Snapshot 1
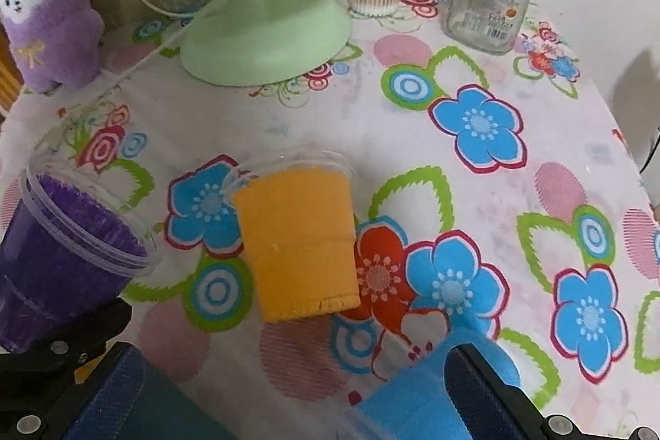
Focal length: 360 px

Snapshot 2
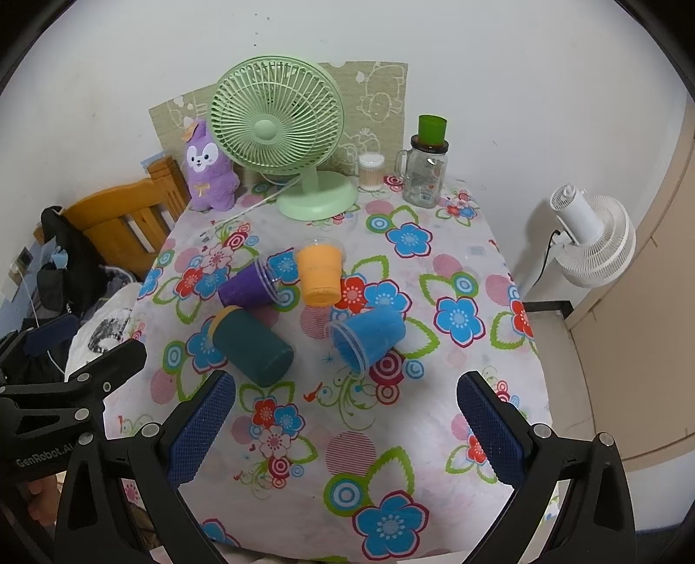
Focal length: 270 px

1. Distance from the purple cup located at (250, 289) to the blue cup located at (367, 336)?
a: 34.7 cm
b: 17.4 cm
b
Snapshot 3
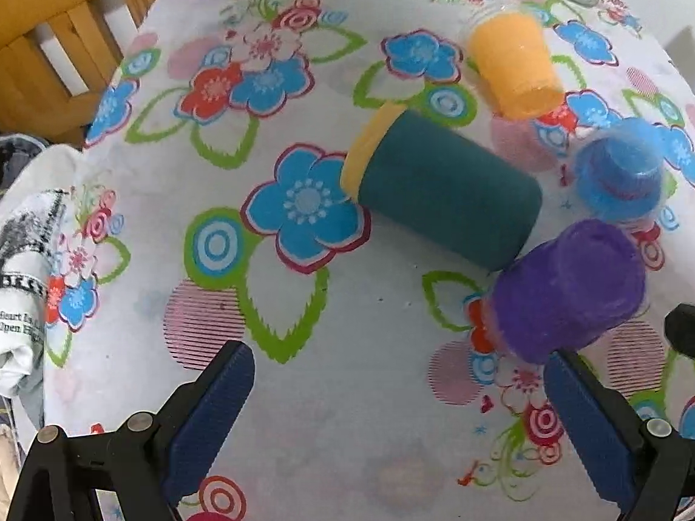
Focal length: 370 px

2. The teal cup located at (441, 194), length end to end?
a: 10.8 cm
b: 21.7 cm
a
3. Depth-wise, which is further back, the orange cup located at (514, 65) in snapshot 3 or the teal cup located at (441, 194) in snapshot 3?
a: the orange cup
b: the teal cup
a
